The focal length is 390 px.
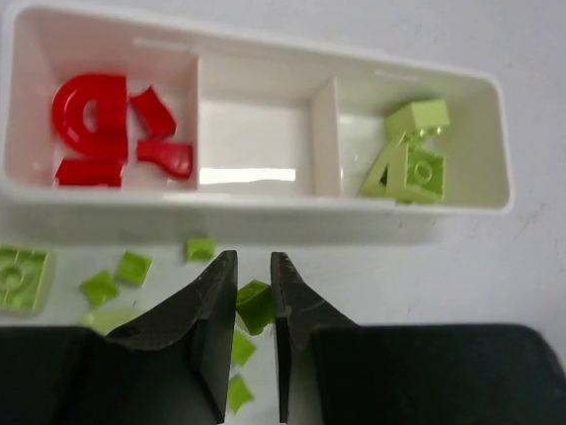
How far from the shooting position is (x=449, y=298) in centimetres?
30.1

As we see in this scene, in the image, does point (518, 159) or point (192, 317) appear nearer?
point (192, 317)

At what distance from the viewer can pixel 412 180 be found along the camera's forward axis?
25.3 centimetres

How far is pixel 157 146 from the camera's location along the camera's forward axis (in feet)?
0.737

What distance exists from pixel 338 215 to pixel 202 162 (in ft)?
0.338

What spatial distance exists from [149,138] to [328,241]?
0.450 feet

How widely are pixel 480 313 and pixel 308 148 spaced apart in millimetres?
191

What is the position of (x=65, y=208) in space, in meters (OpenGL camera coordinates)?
(-0.127, 0.003, -0.223)

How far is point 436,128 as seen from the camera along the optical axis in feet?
0.930

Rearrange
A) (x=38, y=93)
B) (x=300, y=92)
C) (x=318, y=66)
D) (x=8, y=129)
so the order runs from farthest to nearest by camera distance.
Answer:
(x=300, y=92) > (x=318, y=66) > (x=38, y=93) > (x=8, y=129)

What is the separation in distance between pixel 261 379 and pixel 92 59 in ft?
0.706

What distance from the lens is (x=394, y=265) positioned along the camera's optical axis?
0.290m

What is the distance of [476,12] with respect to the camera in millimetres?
361

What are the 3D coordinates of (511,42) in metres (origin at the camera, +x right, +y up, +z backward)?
(0.216, 0.162, -0.370)

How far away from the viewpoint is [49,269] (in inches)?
8.06

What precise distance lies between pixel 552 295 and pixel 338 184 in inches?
9.46

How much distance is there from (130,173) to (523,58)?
0.371m

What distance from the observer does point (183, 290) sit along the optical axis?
0.101 meters

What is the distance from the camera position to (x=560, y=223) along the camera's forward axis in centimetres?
35.4

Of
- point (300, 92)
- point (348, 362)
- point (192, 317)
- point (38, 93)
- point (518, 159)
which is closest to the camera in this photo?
point (348, 362)

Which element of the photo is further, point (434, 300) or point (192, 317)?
point (434, 300)

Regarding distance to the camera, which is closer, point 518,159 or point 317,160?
point 317,160

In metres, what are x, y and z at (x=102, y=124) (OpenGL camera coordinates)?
(-0.101, 0.050, -0.214)
